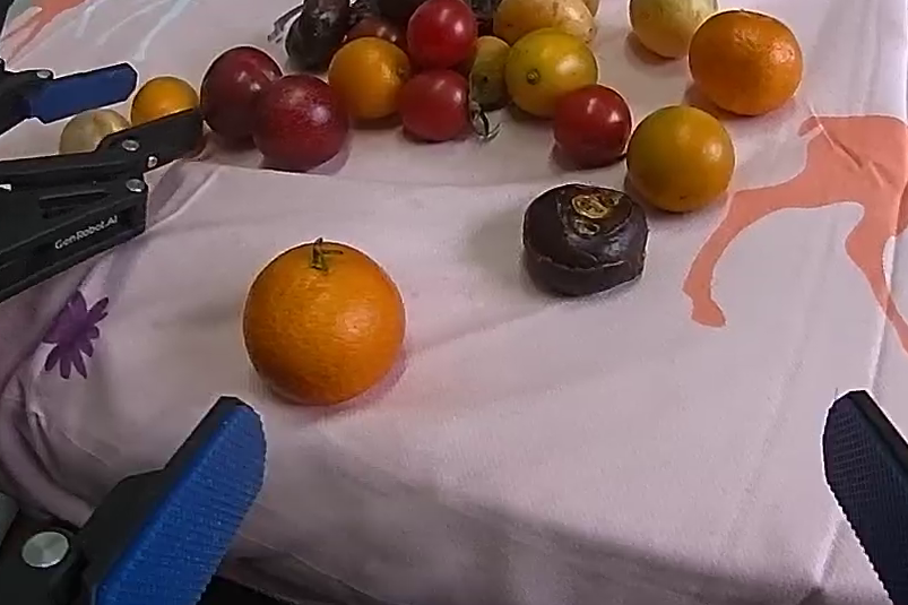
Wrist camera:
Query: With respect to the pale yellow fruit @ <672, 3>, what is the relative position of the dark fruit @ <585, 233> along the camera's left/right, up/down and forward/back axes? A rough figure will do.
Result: Left by 43 millimeters, down by 98 millimeters, back by 85 millimeters.
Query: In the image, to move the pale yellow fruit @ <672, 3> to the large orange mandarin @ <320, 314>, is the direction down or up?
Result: Down.
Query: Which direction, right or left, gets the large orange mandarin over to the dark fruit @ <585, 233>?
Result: Right.
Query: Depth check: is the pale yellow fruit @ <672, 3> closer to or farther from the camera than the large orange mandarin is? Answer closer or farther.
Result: Farther.
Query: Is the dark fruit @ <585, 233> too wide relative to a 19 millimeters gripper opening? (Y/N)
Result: Y.
